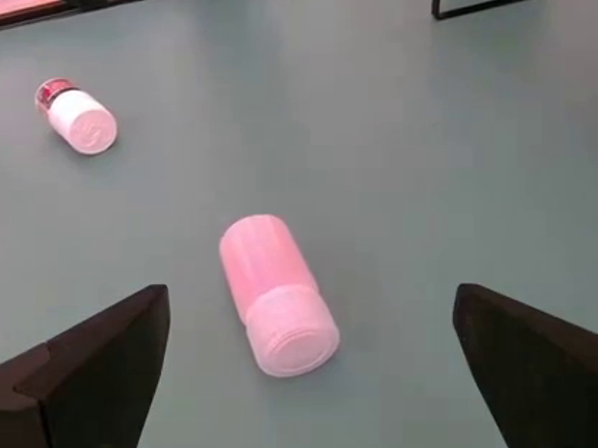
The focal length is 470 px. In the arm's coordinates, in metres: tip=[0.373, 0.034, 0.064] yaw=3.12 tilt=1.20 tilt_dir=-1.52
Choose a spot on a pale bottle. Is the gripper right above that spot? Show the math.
Pale bottle: at (276, 295)
Spot straight below the gripper: (338, 439)
Gap right in the image ≈ -0.015 m
Gap up in the image ≈ 0.041 m
Image right, in the arm's axes = (cos(yaw), sin(yaw)) = (cos(3.12), sin(3.12)) = (-1.000, 0.022)
Image up, in the arm's axes = (-sin(yaw), cos(yaw)) = (-0.022, -1.000)
Move = gap right × image right + gap up × image up = -0.015 × (-1.000, 0.022) + 0.041 × (-0.022, -1.000) = (0.014, -0.041) m
Target = tip + move = (0.373, 0.034) + (0.014, -0.041) = (0.387, -0.007) m
Length of the move = √(0.014² + (-0.041)²) = 0.043 m
Lined up (within 0.02 m)? 0.043 ≥ 0.02, so no
